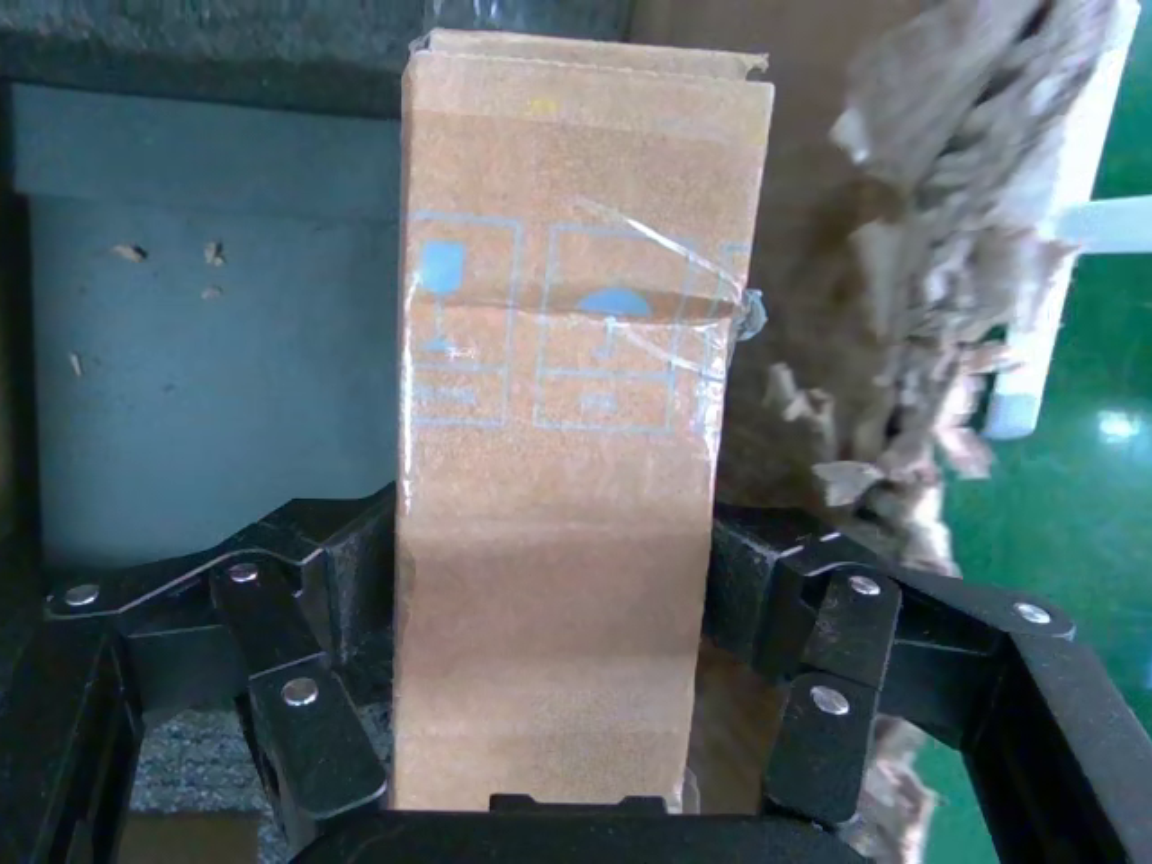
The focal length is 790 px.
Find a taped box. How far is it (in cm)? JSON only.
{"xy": [585, 144], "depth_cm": 11.2}
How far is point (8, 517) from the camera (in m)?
0.362
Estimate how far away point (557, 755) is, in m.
0.134
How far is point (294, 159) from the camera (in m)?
0.309
